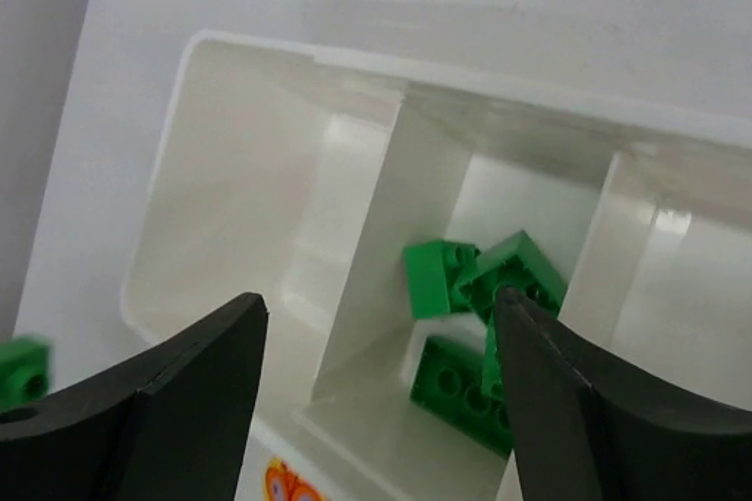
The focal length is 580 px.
**Determine if the end effector, advanced 5 centimetres along its pointing direction, would still be short of the green lego at pixel (447, 382).**
no

**How far forward until the jaws are level with the white three-compartment tray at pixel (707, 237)? Answer in centimetres. Round it. Say it as you would aloud.**
five centimetres

**Do we move right or left to line up with the white three-compartment tray?**
right

**Horizontal alignment with the green lego at pixel (447, 382) requires moving which way, left or right?**
right

